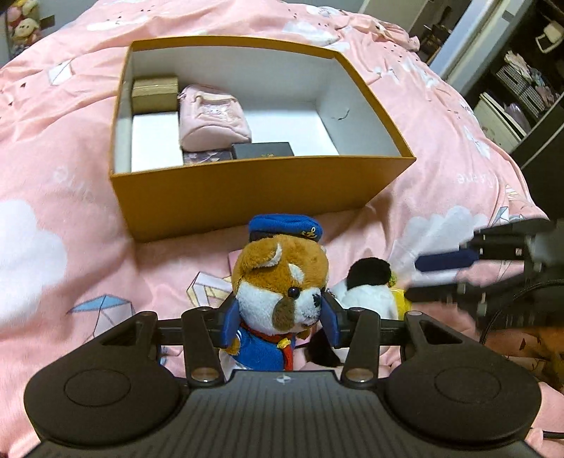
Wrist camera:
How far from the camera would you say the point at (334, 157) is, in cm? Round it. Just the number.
21

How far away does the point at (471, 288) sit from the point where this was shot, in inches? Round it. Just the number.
5

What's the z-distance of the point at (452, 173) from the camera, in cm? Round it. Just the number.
30

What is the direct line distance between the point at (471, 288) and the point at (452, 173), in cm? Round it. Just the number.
24

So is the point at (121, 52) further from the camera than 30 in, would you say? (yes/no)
No

